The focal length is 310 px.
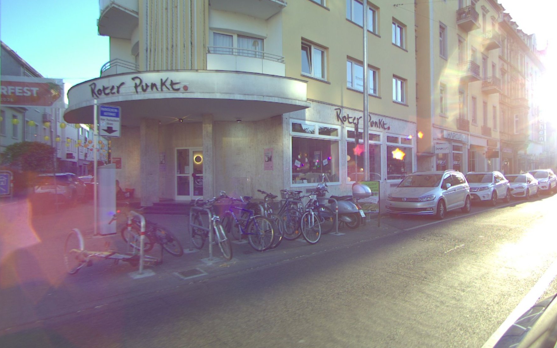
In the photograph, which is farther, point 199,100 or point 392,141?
point 392,141

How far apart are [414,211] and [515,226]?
2.66 metres

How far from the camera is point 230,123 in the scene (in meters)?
13.1

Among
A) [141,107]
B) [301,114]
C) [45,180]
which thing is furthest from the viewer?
[45,180]

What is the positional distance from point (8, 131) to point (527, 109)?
172 ft

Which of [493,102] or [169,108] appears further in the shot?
[493,102]

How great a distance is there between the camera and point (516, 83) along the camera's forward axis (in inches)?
1405

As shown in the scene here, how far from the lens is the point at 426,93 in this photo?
21.0m

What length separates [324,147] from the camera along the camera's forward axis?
80.4 ft

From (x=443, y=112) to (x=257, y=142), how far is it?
15374mm

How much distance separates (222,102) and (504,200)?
16117mm

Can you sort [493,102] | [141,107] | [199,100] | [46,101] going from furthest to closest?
1. [493,102]
2. [46,101]
3. [141,107]
4. [199,100]

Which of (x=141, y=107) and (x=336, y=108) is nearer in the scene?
(x=141, y=107)

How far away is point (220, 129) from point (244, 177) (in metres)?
2.18

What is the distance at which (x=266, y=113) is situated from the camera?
11.8 metres

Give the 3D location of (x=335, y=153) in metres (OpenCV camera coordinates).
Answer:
(2.61, -0.91, 14.59)

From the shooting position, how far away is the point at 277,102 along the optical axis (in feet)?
33.4

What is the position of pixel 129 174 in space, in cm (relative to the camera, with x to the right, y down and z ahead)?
(-677, 3, 1408)

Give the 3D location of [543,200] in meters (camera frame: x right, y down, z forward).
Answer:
(13.41, 1.30, 16.23)

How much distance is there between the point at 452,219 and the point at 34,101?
64.1ft

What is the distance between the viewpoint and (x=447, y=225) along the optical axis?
8.90 meters

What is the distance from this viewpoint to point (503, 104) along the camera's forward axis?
32.0 meters

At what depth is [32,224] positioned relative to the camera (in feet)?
30.4
